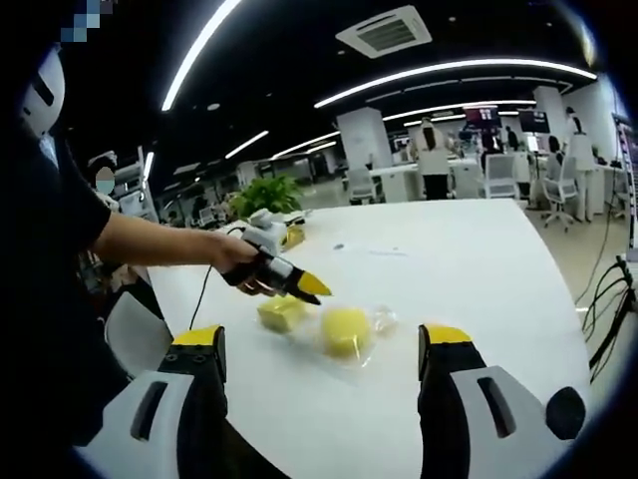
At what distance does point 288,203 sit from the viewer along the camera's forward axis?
1.000m

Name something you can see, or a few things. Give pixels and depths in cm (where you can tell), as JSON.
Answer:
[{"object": "round block", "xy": [346, 330], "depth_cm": 30.4}, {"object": "square block", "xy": [279, 312], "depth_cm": 38.5}, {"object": "potted plant", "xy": [267, 192], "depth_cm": 94.3}, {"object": "white chair", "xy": [135, 329]}]

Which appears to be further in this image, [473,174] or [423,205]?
[473,174]

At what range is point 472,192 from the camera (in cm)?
230.1

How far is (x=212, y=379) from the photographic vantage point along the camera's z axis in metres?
0.061

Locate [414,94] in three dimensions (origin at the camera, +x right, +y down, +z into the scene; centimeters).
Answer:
(238.5, -362.8, 410.4)

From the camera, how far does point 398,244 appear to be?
619mm

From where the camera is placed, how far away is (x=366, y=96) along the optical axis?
166.51 inches

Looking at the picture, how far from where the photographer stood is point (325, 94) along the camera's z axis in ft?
11.933

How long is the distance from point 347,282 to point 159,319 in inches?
23.33

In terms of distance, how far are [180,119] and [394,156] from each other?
5183 mm

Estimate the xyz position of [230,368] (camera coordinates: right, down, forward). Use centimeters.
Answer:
(-16.4, 24.2, 30.4)

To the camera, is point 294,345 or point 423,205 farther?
point 423,205

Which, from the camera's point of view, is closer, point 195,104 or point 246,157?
point 195,104

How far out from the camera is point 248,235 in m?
0.344

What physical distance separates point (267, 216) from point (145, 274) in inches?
50.74

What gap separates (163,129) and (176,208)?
2.218 meters

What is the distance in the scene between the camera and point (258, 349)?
34.7 cm
